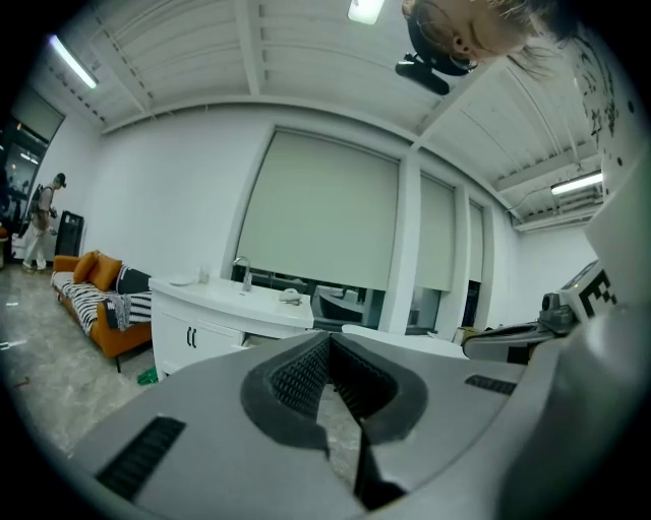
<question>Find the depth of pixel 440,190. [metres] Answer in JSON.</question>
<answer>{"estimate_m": 1.78}</answer>
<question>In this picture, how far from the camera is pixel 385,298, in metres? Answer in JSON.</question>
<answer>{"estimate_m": 1.54}</answer>
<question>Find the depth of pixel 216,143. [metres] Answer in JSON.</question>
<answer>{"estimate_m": 1.13}</answer>
